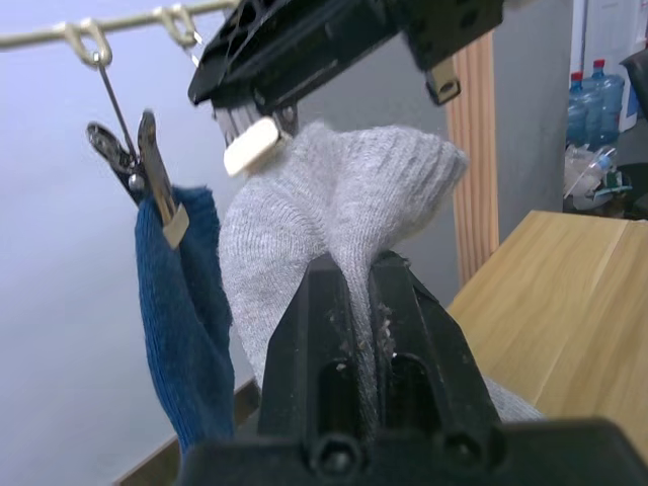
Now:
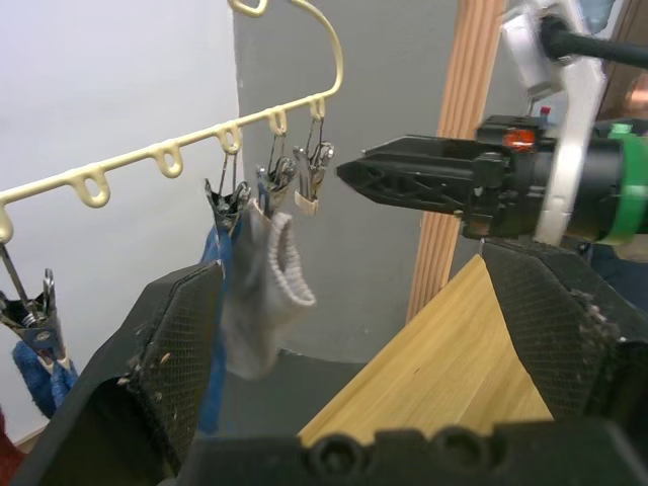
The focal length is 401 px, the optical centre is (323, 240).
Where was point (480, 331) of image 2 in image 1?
[548, 294]
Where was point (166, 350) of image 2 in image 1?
on the gripper
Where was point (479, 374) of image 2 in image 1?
[553, 345]
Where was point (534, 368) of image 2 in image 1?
on the gripper
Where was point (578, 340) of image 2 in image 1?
on the gripper
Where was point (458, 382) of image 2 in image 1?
[525, 359]
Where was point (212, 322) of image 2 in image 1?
on the gripper
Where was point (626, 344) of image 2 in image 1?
on the gripper
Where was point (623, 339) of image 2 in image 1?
on the gripper
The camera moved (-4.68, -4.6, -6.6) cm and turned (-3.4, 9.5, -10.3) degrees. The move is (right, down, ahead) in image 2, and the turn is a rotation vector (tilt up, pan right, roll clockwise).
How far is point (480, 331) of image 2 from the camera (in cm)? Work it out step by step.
Same point in image 1: (548, 294)
Lens distortion: small
With the camera's turn undone = (548, 294) rotated by (3.4, -9.5, 10.3) degrees = (456, 298)
Parallax in y = 298 - 331 = -33 px
Pixels from centre = 298 - 240 = 58 px
Depth = (focal length × move down - pixels from centre × move ahead) / parallax = (401 × (-4.6) - 58 × (-6.6)) / (-33) = (-1844.6 - (-382.8)) / (-33) = -1461.8 / (-33) = 44.3 cm
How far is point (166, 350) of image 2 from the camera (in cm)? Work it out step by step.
Same point in image 1: it moves with the camera, so can't triangulate
Estimated depth ≈ 7.0 cm
